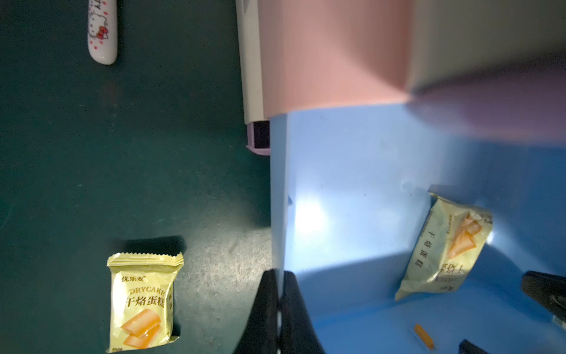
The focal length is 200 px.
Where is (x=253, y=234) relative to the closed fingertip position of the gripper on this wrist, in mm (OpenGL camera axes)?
(-25, -4, -93)

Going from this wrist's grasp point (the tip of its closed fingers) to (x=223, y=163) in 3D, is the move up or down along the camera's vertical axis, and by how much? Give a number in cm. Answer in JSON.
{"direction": "up", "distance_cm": 5.8}

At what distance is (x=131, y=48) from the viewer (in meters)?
0.14

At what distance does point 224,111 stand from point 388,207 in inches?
6.13

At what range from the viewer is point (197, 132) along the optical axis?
16.4 cm

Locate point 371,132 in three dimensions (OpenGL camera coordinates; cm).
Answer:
(6.5, 2.7, -14.0)

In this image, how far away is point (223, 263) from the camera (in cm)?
18.5

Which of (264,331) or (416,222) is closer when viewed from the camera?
(264,331)

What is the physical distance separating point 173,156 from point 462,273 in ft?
0.86

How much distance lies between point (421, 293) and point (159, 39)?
0.29 metres

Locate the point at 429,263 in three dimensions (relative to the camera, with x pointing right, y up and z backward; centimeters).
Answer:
(12.6, -7.2, -16.7)

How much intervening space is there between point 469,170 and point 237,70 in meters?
0.22

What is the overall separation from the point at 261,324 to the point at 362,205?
116mm

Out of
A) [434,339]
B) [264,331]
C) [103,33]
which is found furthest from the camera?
[434,339]

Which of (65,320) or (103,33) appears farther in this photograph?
(65,320)

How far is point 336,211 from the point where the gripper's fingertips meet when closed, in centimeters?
7.1

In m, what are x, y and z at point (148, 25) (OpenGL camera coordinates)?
(-0.097, 0.102, -0.146)

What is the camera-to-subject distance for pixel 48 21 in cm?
13.1

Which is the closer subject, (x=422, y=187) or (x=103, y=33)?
(x=103, y=33)

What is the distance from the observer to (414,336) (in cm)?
16.1

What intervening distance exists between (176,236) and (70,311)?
9.6 centimetres

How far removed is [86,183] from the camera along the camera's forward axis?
15.0 centimetres

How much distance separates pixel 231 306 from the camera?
19.4cm

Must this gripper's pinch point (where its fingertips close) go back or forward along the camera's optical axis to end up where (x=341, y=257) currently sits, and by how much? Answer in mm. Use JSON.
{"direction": "forward", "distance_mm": 63}

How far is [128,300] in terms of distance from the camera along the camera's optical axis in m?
0.15

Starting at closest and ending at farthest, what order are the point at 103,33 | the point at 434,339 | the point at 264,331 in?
the point at 264,331 → the point at 103,33 → the point at 434,339

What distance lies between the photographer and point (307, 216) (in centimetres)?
14.1
